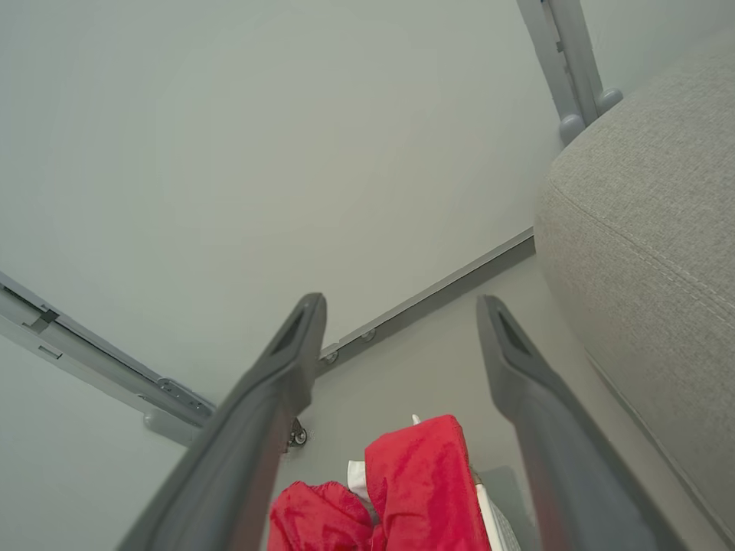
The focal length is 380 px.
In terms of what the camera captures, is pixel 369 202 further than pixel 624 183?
Yes

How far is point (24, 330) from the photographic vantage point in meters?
0.646

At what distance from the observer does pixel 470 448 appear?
57.3cm

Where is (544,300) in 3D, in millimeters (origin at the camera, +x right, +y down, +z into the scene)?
(327, 46, 673)

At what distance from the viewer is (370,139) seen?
1.998ft

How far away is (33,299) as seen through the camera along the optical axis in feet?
2.322

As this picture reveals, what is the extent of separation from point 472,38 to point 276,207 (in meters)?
0.407

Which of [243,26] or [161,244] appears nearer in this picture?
[243,26]

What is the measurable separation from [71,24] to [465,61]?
540 millimetres

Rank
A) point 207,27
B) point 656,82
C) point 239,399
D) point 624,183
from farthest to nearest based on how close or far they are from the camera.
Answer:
point 207,27, point 656,82, point 624,183, point 239,399

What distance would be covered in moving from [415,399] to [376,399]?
0.313 feet

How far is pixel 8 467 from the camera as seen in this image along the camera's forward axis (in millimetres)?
529

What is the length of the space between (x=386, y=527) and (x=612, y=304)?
33.9 centimetres

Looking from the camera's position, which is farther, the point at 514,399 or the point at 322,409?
the point at 322,409

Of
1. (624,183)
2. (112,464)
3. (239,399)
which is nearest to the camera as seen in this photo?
(239,399)

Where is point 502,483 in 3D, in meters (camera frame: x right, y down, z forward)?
(0.188, 0.290, 0.509)

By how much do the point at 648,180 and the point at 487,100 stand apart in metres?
0.385

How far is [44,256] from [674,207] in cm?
89.3

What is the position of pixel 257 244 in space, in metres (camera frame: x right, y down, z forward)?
(-0.201, -0.057, 0.699)

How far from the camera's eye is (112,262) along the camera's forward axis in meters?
0.696

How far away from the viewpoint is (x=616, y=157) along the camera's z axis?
0.299 meters

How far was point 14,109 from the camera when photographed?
53.3 cm

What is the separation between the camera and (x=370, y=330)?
0.884 metres
